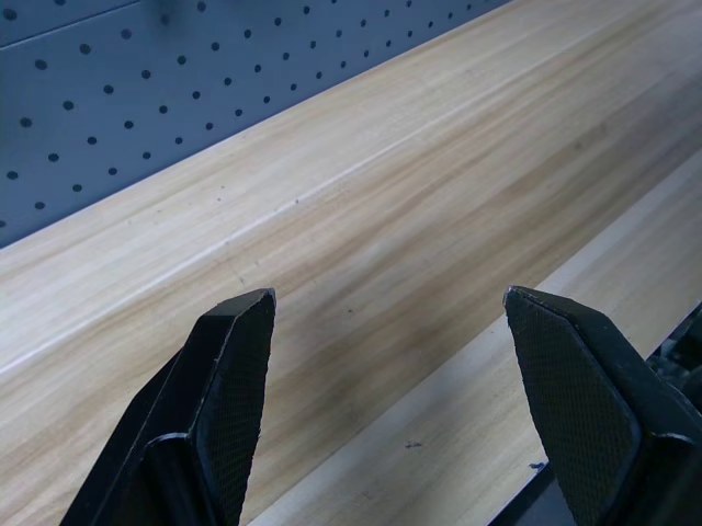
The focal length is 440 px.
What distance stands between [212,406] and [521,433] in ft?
0.478

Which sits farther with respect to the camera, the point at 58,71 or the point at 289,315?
the point at 58,71

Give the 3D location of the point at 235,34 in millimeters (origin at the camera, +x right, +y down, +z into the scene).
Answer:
(-78, -157, 292)

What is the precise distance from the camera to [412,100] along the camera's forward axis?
330 mm

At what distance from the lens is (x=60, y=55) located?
0.239m

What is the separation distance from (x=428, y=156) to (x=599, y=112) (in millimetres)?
125

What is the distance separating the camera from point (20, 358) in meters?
0.215

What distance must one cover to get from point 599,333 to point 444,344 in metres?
0.127

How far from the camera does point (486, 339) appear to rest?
19.8 cm

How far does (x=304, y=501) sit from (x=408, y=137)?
232mm

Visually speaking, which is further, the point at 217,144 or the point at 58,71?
the point at 217,144

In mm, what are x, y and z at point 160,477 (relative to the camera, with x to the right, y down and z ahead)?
(-27, 30, 60)

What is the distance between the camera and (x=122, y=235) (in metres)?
0.269

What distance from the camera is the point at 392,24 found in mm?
366

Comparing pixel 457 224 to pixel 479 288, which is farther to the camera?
pixel 457 224

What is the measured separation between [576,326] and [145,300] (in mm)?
215

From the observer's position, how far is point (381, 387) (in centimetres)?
18.9

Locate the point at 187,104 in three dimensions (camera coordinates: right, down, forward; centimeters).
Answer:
(-11.4, -11.2, 30.1)

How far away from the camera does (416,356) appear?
196mm

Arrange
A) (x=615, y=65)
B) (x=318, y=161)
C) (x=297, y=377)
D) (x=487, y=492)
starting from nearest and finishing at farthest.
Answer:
1. (x=487, y=492)
2. (x=297, y=377)
3. (x=318, y=161)
4. (x=615, y=65)

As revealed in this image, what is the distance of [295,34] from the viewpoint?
1.048 ft

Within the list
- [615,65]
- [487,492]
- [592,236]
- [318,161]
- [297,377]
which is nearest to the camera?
[487,492]

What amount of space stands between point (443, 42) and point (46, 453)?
40.5 centimetres
